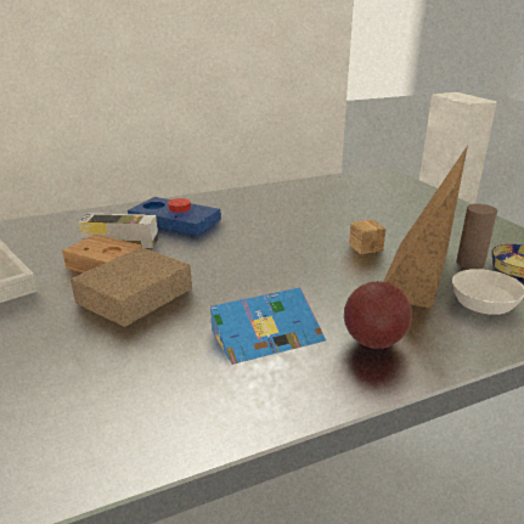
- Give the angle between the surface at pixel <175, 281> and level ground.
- Roughly 89 deg.
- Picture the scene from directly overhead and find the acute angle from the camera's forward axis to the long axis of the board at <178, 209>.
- Roughly 63 deg.
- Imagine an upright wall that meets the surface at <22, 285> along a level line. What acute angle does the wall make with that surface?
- Roughly 0 deg.
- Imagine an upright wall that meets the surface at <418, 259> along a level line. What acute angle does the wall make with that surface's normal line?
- Roughly 90 deg.
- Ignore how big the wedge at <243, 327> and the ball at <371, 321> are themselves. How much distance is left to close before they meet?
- Roughly 2.2 cm.
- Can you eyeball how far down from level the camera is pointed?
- Roughly 26 deg.
